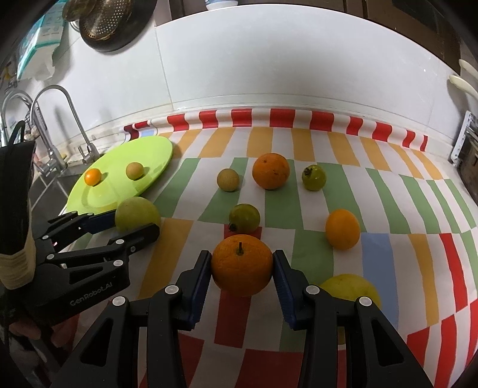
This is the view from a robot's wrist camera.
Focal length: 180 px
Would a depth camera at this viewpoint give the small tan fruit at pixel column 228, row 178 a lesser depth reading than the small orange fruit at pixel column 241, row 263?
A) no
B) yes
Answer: A
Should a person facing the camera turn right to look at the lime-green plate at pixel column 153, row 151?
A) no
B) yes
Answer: B
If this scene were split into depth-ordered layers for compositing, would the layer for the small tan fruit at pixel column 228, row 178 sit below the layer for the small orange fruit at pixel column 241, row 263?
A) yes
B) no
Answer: A
